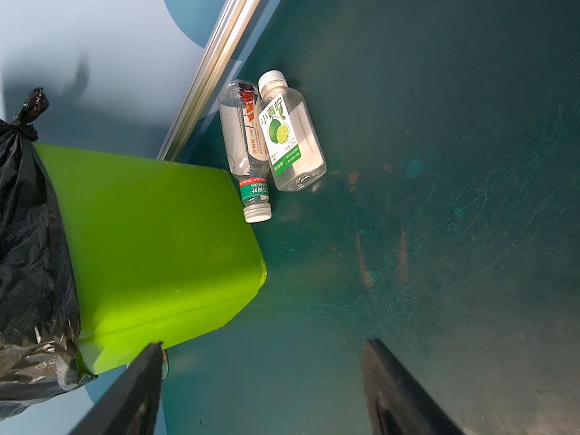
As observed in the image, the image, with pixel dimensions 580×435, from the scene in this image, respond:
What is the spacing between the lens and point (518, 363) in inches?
9.98

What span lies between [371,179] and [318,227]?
0.092 m

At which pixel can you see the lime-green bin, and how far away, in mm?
(153, 232), 367 mm

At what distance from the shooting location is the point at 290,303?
429 millimetres

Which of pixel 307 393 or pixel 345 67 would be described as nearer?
pixel 345 67

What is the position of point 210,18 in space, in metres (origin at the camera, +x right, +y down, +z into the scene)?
(-0.124, -0.288, 0.412)

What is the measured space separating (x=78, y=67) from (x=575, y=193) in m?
0.572

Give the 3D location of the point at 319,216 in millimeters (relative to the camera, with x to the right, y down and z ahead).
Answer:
(36, -4, 384)

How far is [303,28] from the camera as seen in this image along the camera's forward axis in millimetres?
393

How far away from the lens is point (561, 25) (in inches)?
8.70

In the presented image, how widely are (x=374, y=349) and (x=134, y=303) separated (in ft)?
0.984

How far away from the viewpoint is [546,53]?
228mm

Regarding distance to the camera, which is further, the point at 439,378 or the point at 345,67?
the point at 345,67

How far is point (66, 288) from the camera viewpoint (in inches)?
10.37

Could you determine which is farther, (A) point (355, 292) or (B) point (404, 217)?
(A) point (355, 292)

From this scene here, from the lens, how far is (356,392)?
359mm

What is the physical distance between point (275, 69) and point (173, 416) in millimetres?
827

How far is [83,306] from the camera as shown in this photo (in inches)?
10.73
